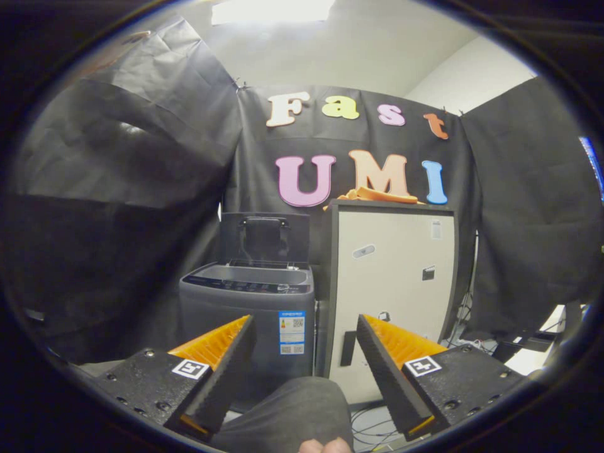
Input: Work out how far the pale cabinet at (391, 283) is from the camera's viewpoint. [mm] Just the number.
Output: 465
Input: does the surface at (212, 300) exceed 800 mm in distance from the camera
True or false?
Output: False
Input: Give the depth of the surface at (178, 140) relative to the camera. [mm] Just the number.
Output: 574
Input: From the surface at (178, 140), how far is the pale cabinet at (391, 283)? [mm] Just the number.
Output: 848
